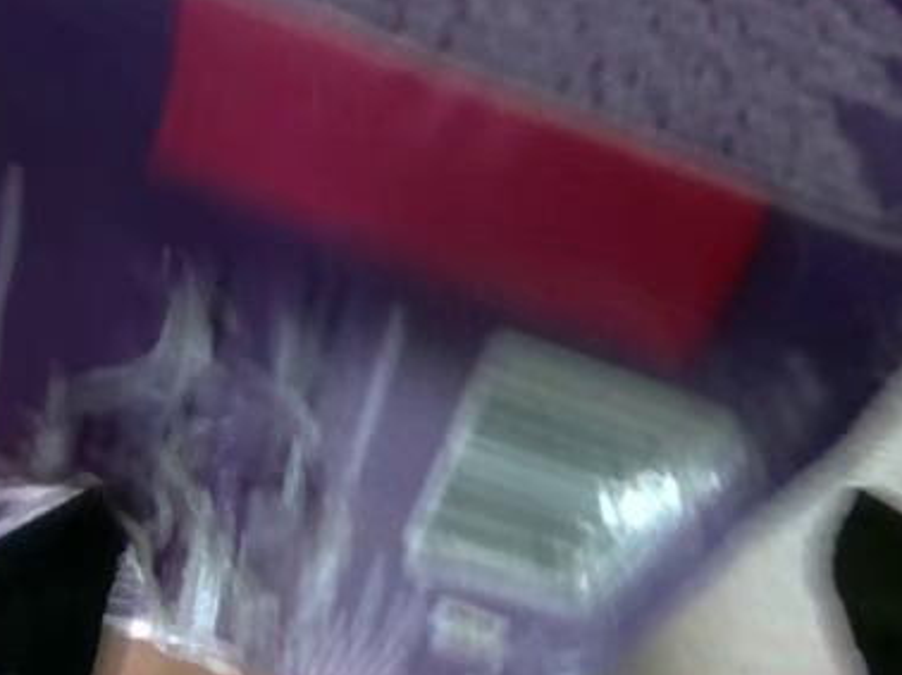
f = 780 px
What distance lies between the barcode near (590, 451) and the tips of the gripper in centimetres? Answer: 3.2
